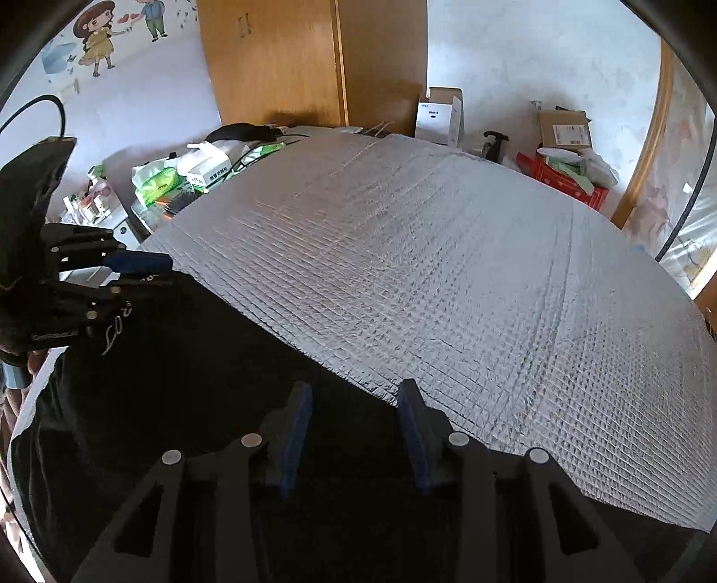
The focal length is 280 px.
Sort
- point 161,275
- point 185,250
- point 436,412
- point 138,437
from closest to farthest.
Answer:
point 436,412 → point 138,437 → point 161,275 → point 185,250

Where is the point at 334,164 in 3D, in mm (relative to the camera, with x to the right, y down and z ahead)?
(-24, -170, 281)

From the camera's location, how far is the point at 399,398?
0.361ft

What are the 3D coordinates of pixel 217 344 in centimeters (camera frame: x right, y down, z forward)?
(-8.4, 1.8, 15.0)

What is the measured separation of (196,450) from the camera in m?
0.112

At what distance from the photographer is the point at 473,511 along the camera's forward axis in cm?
4.7

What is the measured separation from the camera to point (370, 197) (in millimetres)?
234

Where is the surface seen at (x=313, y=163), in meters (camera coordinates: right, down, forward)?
(-0.050, -0.178, 0.288)

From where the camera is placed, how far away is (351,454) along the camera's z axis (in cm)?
11.3

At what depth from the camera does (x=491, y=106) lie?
0.773 meters

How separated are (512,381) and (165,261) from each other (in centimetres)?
25.5

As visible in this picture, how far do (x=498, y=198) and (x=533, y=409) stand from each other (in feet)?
0.682

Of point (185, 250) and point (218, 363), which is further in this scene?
point (185, 250)

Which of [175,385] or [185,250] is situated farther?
[185,250]

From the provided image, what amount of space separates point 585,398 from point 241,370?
20.5 cm

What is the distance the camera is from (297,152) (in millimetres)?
313

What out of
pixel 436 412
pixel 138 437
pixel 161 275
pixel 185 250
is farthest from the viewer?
pixel 185 250

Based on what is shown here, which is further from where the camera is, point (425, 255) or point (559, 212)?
point (559, 212)

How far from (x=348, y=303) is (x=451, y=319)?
2.47 inches

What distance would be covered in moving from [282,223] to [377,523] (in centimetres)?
22.1

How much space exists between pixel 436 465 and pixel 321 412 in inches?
2.74

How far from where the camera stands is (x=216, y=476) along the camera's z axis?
2.50 inches

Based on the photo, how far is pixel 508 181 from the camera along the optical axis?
25.5 centimetres
